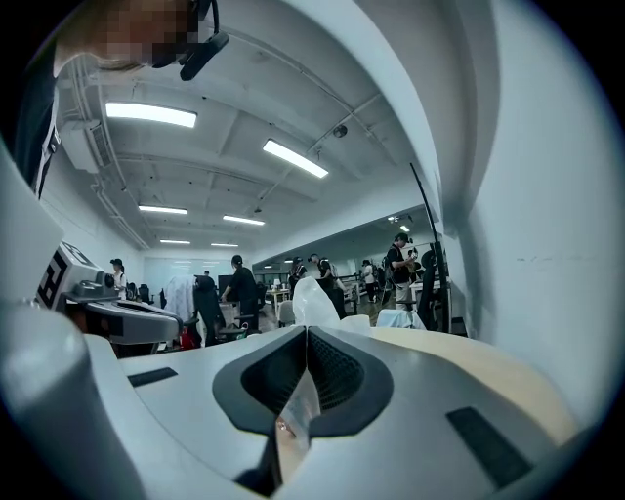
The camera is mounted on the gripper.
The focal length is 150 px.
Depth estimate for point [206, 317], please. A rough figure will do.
1.2 m

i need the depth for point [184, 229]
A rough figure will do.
5.2 m

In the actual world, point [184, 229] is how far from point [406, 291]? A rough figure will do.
7.8 m

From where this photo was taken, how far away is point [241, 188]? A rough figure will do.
3.7 m

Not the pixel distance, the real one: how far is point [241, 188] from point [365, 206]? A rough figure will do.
3.3 m

